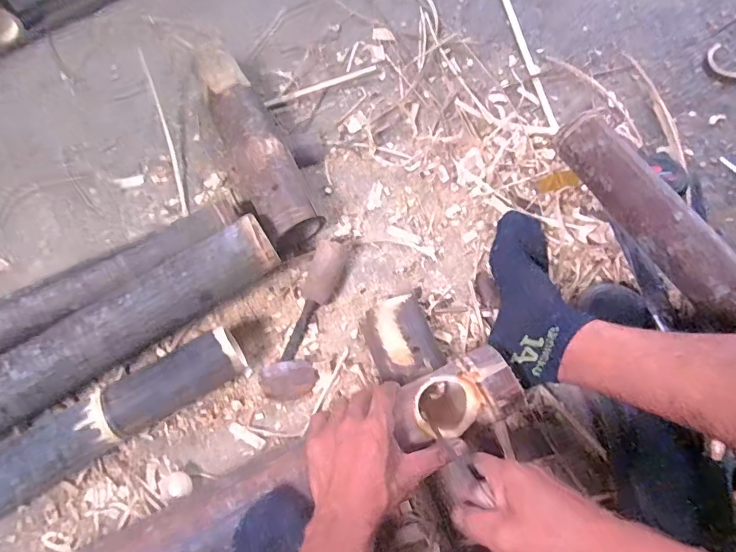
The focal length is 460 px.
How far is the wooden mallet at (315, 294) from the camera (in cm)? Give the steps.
Endpoints: (346, 246), (276, 401)
True size ≈ 21.6 cm
Apparent size = √((346 − 276)² + (401 − 246)²) = 170 px
Depth = focal length × true size ÷ apparent size = 460 × 21.6 ÷ 170 = 58.4 cm
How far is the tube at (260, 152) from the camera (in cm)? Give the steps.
Endpoints: (203, 47), (303, 249)
True size ≈ 31.9 cm
Apparent size = √((303 − 203)² + (249 − 47)²) = 225 px
Depth = focal length × true size ÷ apparent size = 460 × 31.9 ÷ 225 = 65.2 cm
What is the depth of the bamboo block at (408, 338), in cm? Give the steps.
Endpoints: (378, 301), (415, 379)
True size ≈ 10.7 cm
Apparent size = √((415 − 378)² + (379 − 301)²) = 86 px
Depth = focal length × true size ÷ apparent size = 460 × 10.7 ÷ 86 = 57.2 cm
